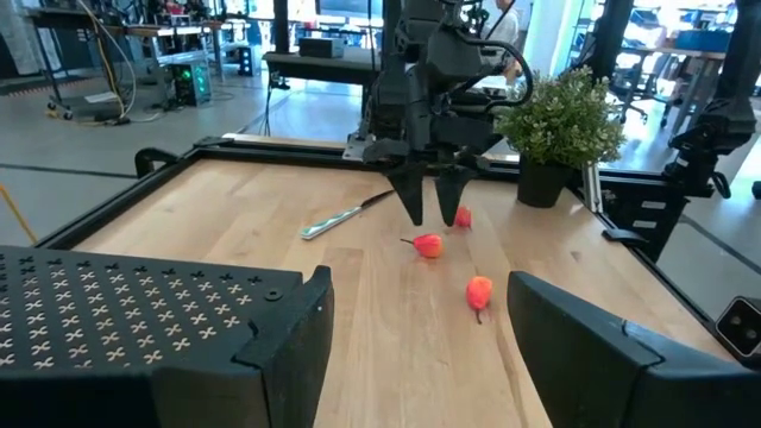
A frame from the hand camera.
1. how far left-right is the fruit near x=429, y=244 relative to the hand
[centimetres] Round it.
5cm to the right
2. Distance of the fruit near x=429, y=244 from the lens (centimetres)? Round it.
48cm
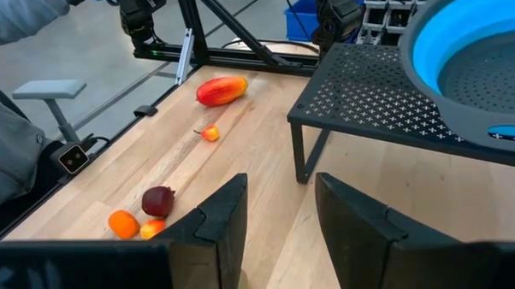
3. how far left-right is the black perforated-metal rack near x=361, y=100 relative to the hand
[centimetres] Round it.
13cm to the right
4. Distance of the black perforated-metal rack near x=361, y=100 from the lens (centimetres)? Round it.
38cm
